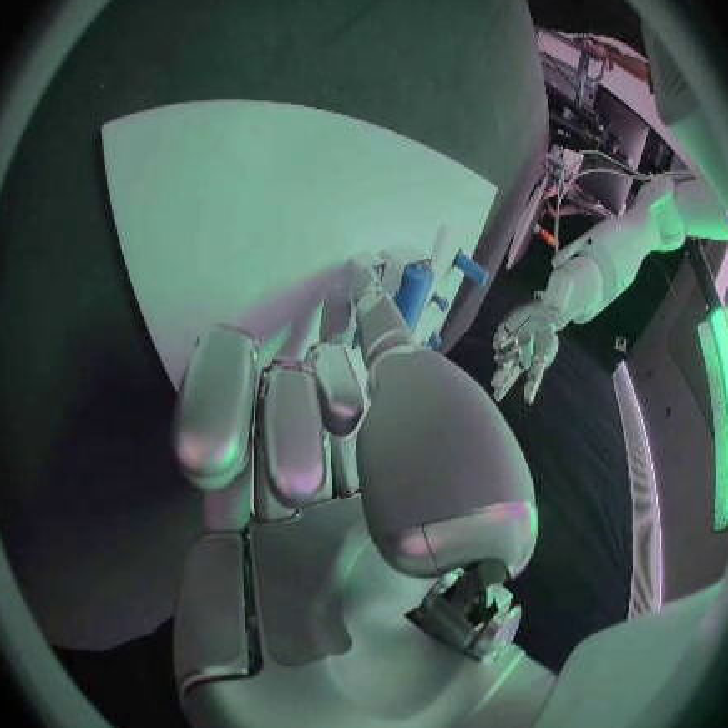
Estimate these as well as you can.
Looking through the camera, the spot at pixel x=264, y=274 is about 9.6 centimeters away.
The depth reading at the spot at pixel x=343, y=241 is 12.1 centimeters.
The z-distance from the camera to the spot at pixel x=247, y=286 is 9.2 centimeters.
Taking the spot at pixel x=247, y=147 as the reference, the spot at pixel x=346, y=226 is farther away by 5.6 centimeters.
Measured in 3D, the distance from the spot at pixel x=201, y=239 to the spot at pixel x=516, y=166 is 45.7 centimeters.
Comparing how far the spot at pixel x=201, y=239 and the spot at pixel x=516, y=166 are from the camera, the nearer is the spot at pixel x=201, y=239.
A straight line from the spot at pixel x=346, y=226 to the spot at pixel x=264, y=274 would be 5.1 centimeters long.
